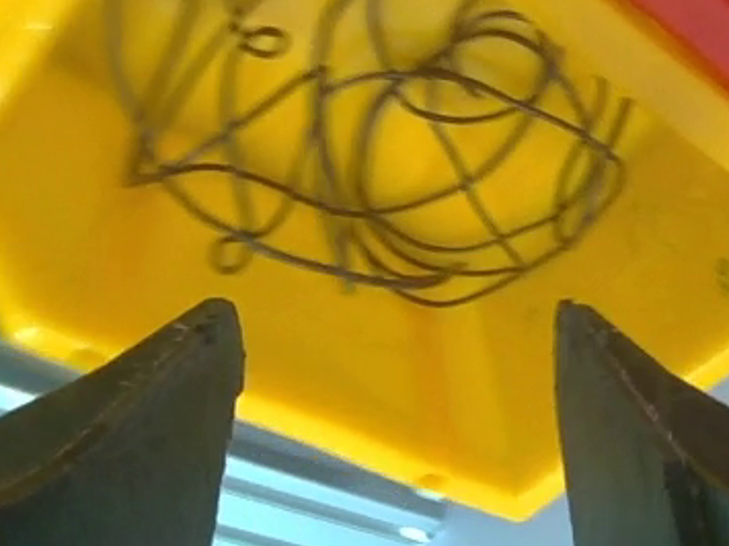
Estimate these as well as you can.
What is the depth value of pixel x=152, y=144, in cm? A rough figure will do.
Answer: 23
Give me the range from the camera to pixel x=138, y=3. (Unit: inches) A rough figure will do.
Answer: 8
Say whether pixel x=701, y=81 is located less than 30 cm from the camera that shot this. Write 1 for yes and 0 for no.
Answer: 1
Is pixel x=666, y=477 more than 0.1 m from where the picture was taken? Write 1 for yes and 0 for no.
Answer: 0
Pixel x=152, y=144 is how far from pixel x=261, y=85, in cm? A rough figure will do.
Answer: 3
